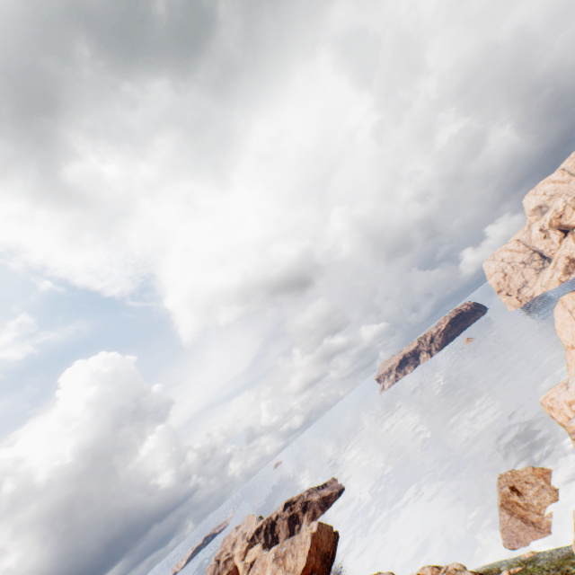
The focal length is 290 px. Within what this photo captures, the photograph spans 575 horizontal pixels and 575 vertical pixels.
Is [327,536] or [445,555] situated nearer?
[445,555]

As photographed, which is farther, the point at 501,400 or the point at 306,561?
the point at 501,400

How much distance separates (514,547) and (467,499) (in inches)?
601

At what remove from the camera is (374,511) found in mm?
72562

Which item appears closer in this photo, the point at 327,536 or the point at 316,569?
the point at 316,569

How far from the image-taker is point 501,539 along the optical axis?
1570 inches

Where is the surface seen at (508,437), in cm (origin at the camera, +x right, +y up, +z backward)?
(4529, -3071, -5903)

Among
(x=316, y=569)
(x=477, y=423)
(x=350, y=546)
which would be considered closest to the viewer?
(x=316, y=569)

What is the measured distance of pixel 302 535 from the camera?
7200cm

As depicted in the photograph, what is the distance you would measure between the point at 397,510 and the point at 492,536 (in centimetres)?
2842

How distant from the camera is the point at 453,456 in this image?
2670 inches

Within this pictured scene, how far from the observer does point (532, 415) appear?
59344 millimetres

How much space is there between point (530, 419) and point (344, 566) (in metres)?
49.8

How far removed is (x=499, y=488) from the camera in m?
45.5

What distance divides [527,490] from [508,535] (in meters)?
7.87

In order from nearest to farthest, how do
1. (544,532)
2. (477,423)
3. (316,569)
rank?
(544,532) < (316,569) < (477,423)

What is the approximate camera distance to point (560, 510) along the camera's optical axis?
37.3 meters

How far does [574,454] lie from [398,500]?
3970 centimetres

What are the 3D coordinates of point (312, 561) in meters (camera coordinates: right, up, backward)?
(5.27, -58.34, -61.31)

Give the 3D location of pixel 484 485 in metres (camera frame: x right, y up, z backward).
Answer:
(35.43, -35.59, -51.66)

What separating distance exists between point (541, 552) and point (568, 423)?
3224cm

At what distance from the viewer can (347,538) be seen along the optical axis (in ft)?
232

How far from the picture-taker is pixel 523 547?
1443 inches
